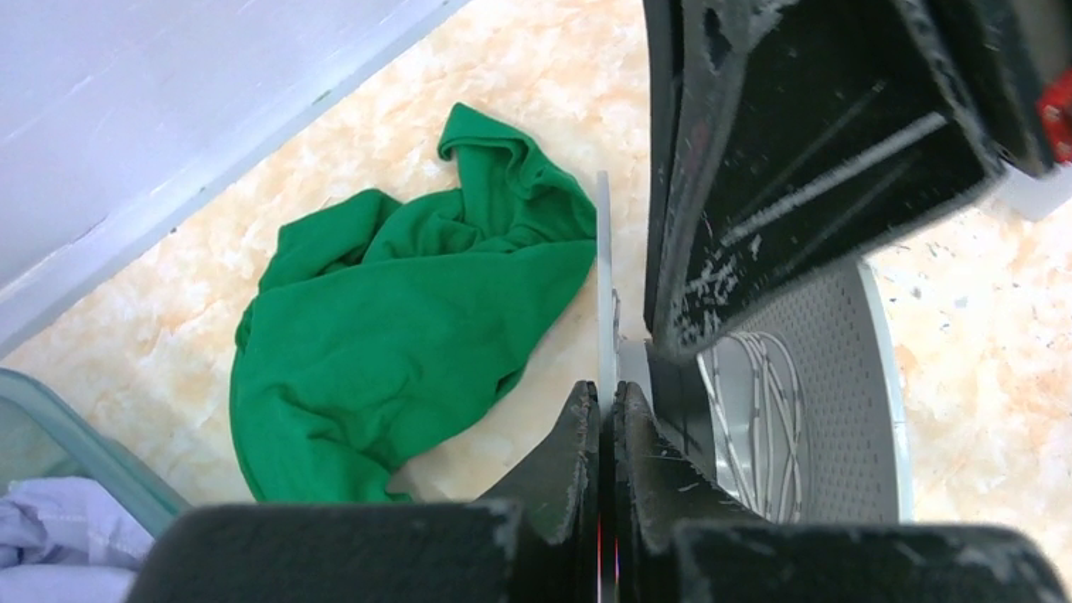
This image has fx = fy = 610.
[INFO] the green cloth at [414, 292] span: 26.9 cm
[INFO] real distance the teal bin at [55, 429] to the green cloth at [414, 292]: 19.5 cm
[INFO] the teal bin at [55, 429] range from camera: 31.7 cm
